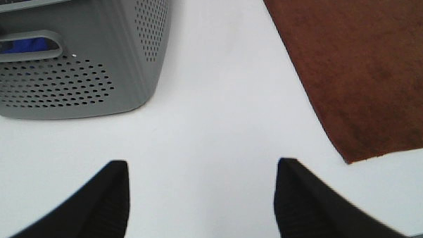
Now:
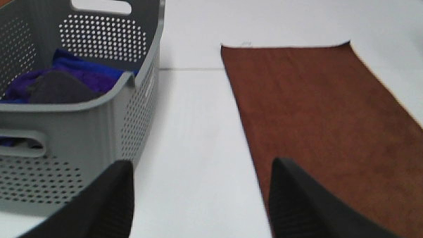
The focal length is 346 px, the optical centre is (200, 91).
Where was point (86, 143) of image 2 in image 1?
[101, 36]
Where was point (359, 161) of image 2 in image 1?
[399, 18]
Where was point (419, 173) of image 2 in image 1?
out of view
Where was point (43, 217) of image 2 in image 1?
[84, 122]
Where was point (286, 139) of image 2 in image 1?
[315, 10]
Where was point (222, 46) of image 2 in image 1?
out of view
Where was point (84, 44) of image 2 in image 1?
out of view
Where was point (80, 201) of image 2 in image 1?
on the gripper
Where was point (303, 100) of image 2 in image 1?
out of view
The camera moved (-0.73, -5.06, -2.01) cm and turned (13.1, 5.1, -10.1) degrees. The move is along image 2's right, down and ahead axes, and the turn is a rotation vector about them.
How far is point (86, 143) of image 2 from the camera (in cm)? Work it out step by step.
Match in image 1: (101, 36)
Lens distortion: small
Corrected for the turn = (101, 36) rotated by (-13.1, -5.1, 10.1) degrees = (73, 95)
Parallax in y = 95 - 143 = -48 px
Pixels from centre = 95 - 91 = 4 px
Depth = (focal length * move down - pixels from centre * move ahead) / parallax = (346 * (-5.06) - 4 * (-2.01)) / (-48) = (-1750.76 - (-8.04)) / (-48) = -1742.72 / (-48) = 36.3 cm
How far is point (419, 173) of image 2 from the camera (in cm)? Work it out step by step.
Match in image 1: out of view, so can't triangulate
Depth by eye ≈ 55.0 cm
